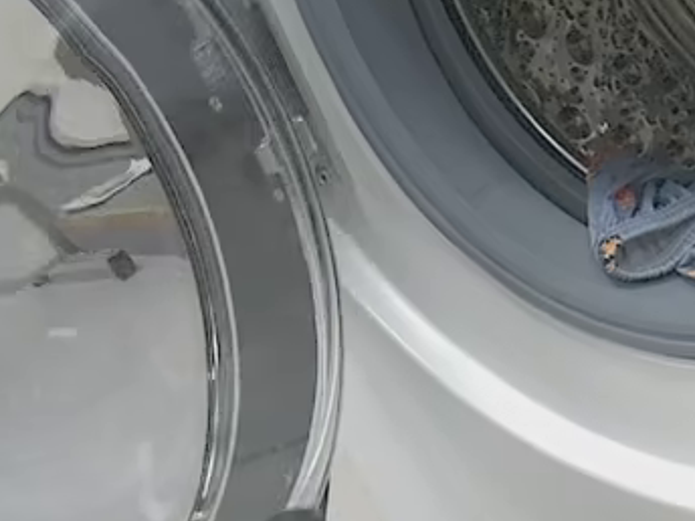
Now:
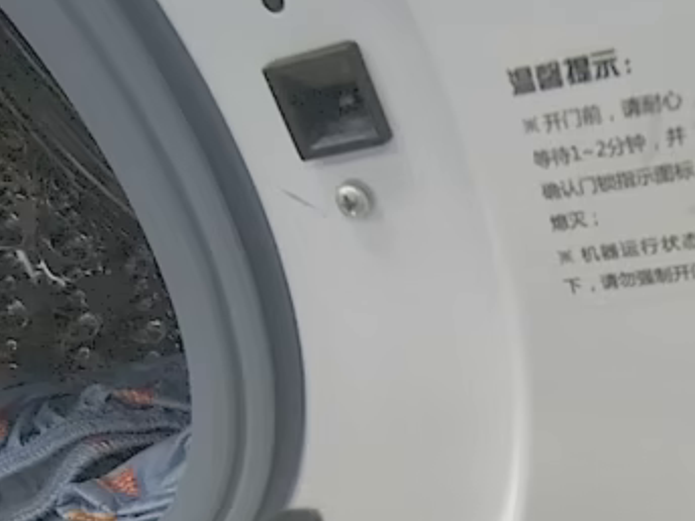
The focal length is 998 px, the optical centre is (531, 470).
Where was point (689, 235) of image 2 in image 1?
out of view
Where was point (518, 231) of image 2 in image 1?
out of view
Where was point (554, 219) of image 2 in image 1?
out of view
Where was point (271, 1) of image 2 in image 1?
out of view
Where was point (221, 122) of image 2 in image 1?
out of view
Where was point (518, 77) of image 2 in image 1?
out of view
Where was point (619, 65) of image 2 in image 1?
out of view
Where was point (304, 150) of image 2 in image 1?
out of view
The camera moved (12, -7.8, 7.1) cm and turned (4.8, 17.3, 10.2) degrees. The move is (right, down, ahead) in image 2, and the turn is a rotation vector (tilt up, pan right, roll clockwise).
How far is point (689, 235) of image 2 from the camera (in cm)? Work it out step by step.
Same point in image 1: out of view, so can't triangulate
Estimated depth ≈ 20.4 cm
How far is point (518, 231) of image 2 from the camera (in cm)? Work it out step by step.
Same point in image 1: out of view, so can't triangulate
Estimated depth ≈ 21.4 cm
